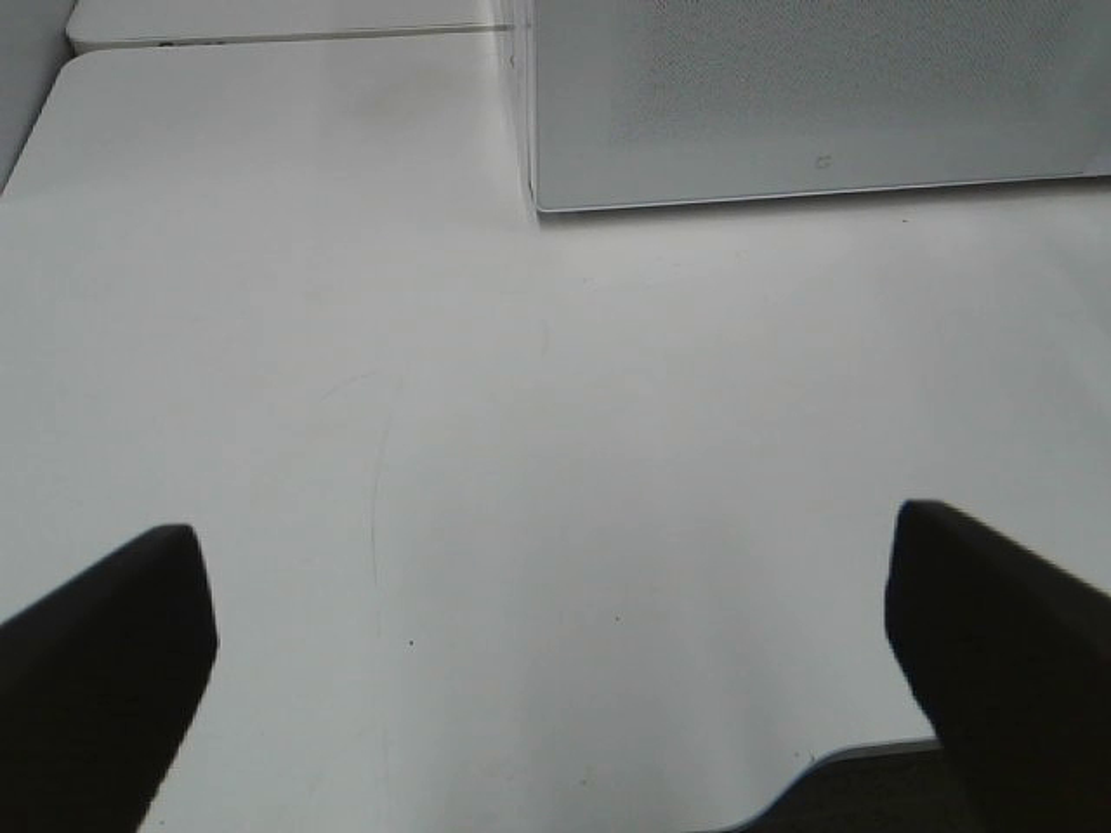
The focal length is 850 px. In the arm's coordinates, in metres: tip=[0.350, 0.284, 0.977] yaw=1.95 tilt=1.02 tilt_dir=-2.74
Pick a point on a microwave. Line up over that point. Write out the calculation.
Microwave: pixel (657, 103)
Spot straight below the gripper: below the picture
Offset right in the picture: about 0.057 m
Offset up in the picture: about 0.371 m
Picture right, in the arm's axes = (cos(yaw), sin(yaw)) = (cos(1.95), sin(1.95)) = (-0.370, 0.929)
Picture up, in the arm's axes = (-sin(yaw), cos(yaw)) = (-0.929, -0.370)
Move = offset right * picture right + offset up * picture up = 0.057 * (-0.370, 0.929) + 0.371 * (-0.929, -0.370) = (-0.366, -0.084) m
New position = tip + move = (0.350, 0.284) + (-0.366, -0.084) = (-0.016, 0.200) m
Length of the move = sqrt((-0.366)^2 + (-0.084)^2) = 0.376 m
Lined up already (within 0.02 m)? 0.376 >= 0.02, so no
